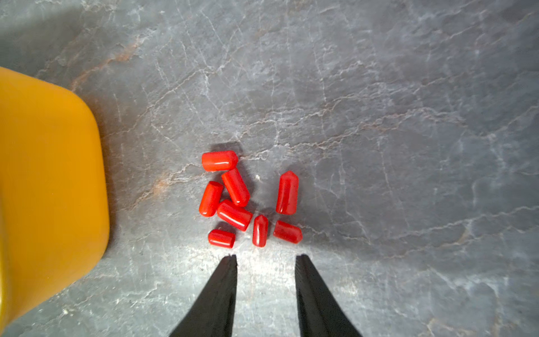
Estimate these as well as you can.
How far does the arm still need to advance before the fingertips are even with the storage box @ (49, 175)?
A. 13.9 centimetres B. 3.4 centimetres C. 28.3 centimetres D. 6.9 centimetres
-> B. 3.4 centimetres
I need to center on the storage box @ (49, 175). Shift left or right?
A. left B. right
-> A. left
